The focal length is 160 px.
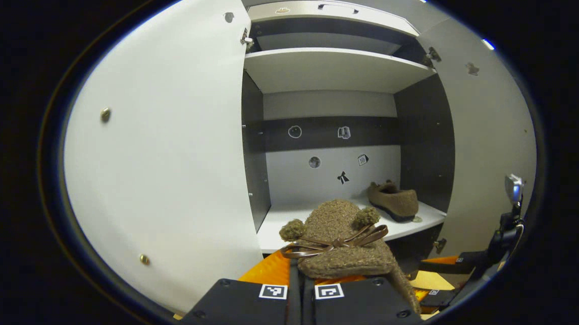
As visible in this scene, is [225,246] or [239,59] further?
[239,59]

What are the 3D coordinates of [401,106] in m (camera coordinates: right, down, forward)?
(0.401, -0.238, 0.453)

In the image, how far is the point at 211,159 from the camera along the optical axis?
0.542 ft

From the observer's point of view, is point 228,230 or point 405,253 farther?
point 405,253

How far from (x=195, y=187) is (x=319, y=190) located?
47.1cm

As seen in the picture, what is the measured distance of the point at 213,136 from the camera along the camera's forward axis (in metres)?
0.171

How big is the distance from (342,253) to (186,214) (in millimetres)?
127

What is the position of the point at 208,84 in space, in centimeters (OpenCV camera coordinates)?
(-9.6, -10.3, 15.0)

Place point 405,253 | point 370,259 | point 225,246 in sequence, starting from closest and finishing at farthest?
point 370,259
point 225,246
point 405,253

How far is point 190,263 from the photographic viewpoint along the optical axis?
9.0 centimetres

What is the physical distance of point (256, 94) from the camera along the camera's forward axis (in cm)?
43.8

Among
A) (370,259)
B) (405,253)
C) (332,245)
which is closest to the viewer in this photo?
(370,259)

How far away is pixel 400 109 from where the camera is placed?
1.520 ft

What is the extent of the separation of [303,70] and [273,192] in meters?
0.459

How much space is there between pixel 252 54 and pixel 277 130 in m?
0.307

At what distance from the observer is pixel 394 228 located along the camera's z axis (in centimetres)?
28.7

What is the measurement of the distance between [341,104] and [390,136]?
0.226 m

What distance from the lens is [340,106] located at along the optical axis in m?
0.507

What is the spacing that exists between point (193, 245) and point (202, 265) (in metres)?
0.027

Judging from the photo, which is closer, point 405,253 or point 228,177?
point 228,177

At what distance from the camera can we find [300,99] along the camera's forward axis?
1.700ft

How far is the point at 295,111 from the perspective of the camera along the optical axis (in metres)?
0.526

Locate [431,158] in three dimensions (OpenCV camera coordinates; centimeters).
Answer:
(40.9, -1.6, 33.2)
